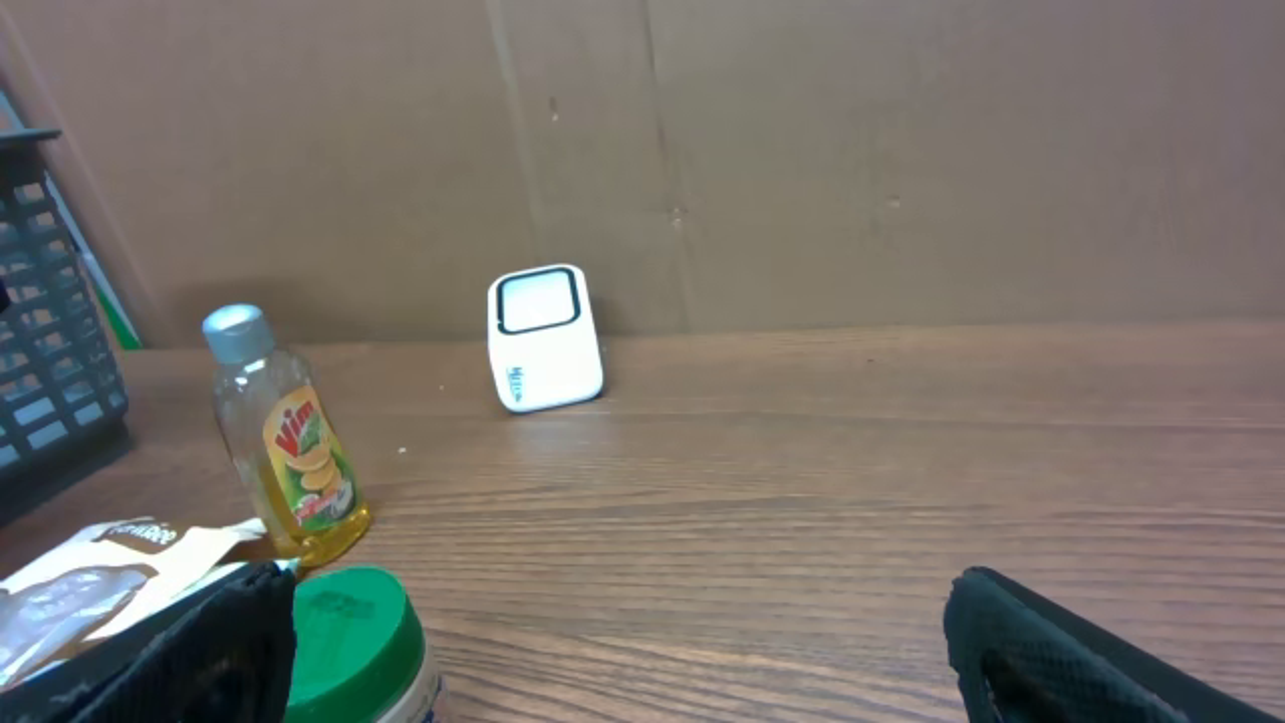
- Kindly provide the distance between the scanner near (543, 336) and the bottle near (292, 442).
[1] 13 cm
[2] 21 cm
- 2
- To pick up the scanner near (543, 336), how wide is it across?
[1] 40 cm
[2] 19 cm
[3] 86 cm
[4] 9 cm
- 4
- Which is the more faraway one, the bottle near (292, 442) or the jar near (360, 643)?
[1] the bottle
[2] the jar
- 1
